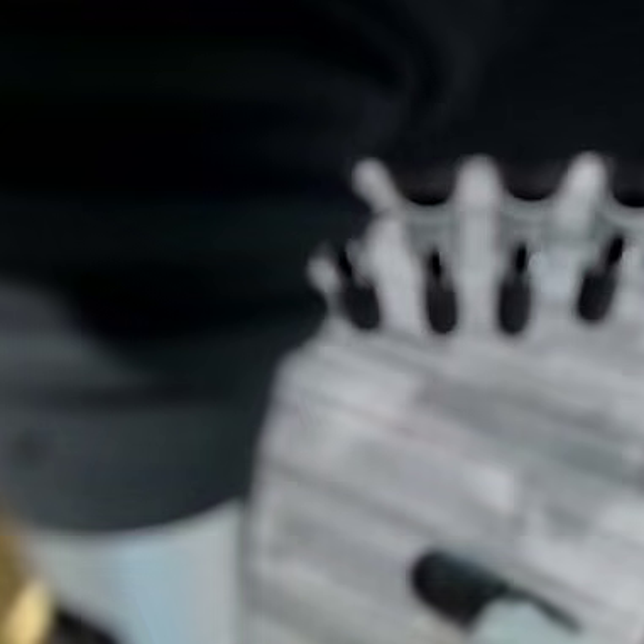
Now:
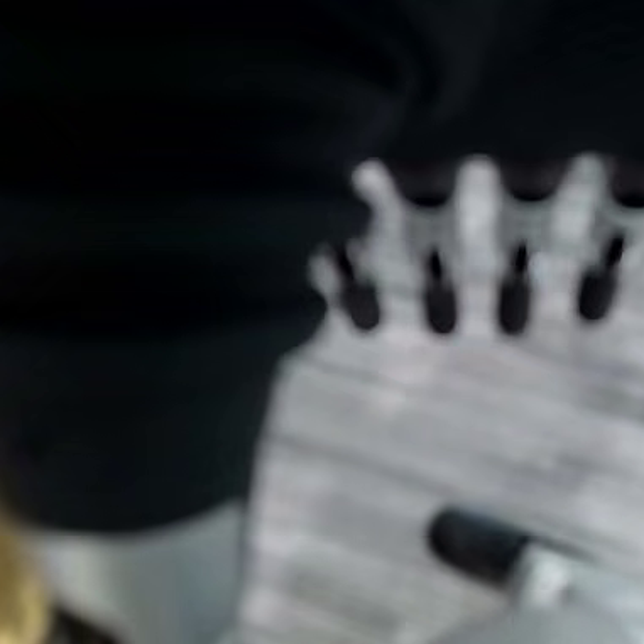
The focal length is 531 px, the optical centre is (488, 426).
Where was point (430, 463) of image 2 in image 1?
[421, 506]
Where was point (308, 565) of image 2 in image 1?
[295, 594]
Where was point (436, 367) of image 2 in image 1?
[437, 414]
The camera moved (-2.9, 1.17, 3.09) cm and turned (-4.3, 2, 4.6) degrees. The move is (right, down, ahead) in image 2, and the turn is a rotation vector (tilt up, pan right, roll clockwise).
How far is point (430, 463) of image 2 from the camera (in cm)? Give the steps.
In image 1: (421, 506)
Lens distortion: small
With the camera's turn undone = (421, 506) rotated by (4.3, -2, -4.6) degrees = (408, 472)
Shift in x = 408 - 430 = -22 px
Pixels from centre = 408 - 488 = -80 px
Depth = (focal length × move right - pixels from centre × move ahead) / shift = (531 × (-2.9) - (-80) × 3.09) / (-22) = (-1539.9 - (-247.2)) / (-22) = -1292.7 / (-22) = 58.8 cm
